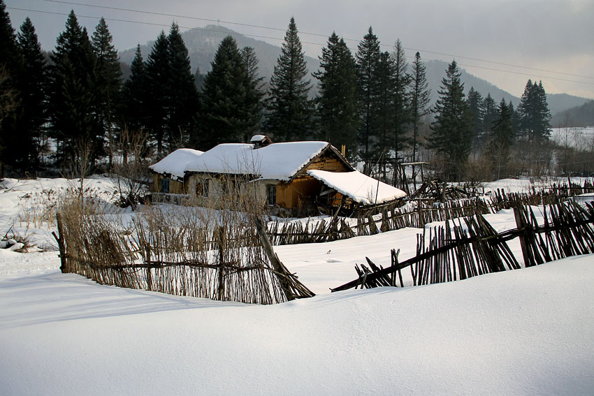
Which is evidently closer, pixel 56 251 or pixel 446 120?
pixel 56 251

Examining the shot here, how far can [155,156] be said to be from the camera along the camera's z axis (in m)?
34.8

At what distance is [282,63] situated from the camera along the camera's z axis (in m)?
37.2

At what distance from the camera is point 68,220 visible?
740cm

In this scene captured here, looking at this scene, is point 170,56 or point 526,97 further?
point 526,97

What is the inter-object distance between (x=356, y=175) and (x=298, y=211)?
4.54 m

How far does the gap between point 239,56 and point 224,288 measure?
3548 centimetres

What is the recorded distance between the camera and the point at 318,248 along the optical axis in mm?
9242

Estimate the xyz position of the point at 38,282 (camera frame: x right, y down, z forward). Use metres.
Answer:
(-4.66, 1.52, 6.62)

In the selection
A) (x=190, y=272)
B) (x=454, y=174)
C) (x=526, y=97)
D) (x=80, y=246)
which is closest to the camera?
(x=190, y=272)

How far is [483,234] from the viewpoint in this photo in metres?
4.61

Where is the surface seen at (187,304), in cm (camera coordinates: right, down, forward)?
(-133, 129, 446)

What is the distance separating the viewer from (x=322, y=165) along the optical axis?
70.7ft

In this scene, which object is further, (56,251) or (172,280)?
(56,251)

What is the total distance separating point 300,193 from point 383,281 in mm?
15068

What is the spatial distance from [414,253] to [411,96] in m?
42.0

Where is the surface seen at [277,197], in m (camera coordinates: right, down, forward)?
(-1.04, -0.04, 19.89)

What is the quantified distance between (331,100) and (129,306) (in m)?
35.1

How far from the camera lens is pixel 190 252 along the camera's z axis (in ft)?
18.2

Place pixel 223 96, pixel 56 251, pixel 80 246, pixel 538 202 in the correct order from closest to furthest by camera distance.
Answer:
pixel 80 246, pixel 56 251, pixel 538 202, pixel 223 96

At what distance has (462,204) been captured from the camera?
45.1ft

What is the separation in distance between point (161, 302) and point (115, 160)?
2148 cm

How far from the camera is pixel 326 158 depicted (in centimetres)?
2177
